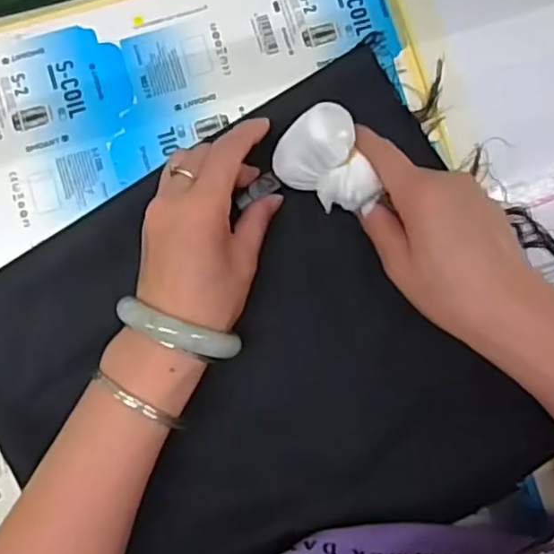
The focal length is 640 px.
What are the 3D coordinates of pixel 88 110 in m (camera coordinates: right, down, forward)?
(-0.120, -0.107, 0.395)

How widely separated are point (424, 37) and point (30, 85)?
256 millimetres

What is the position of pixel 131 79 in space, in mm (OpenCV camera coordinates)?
(-93, -128, 396)

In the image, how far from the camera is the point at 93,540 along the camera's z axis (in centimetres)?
32.5

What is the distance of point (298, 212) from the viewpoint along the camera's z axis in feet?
1.284

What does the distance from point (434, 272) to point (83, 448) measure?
198mm

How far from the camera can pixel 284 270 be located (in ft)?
1.296

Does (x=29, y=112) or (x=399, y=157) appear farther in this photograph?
(x=29, y=112)

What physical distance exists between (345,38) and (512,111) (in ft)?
0.387

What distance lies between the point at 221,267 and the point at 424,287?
106 millimetres

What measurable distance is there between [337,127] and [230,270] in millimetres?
95

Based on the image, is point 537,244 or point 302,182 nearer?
point 302,182

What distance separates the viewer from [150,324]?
0.330 metres

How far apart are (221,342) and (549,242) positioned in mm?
221

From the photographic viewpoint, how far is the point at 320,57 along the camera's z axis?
402mm

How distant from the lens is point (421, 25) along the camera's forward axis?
1.322 ft

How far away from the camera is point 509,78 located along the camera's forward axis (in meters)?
0.407

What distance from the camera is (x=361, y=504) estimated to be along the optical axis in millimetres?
382

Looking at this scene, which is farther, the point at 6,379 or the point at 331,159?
the point at 6,379

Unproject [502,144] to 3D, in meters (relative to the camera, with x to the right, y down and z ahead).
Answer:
(0.146, -0.087, 0.408)

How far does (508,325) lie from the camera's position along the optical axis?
32.7cm
